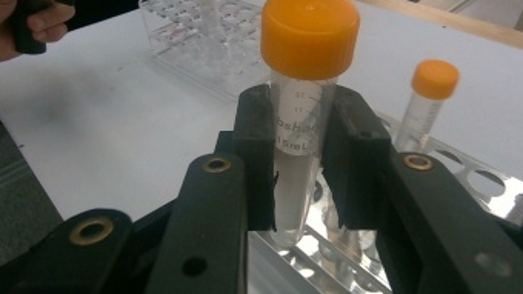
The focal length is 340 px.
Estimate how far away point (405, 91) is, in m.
0.365
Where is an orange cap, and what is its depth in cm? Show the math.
Position in the image: (311, 19)
Edges: (262, 31), (356, 36)
Size in the image = √((356 − 262)² + (36 − 31)²) = 94 px
Real size ≈ 2.1 cm
Depth = focal length × real size ÷ size in the image = 340 × 2.1 ÷ 94 = 7.6 cm
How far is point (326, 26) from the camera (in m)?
0.071
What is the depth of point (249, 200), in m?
0.081
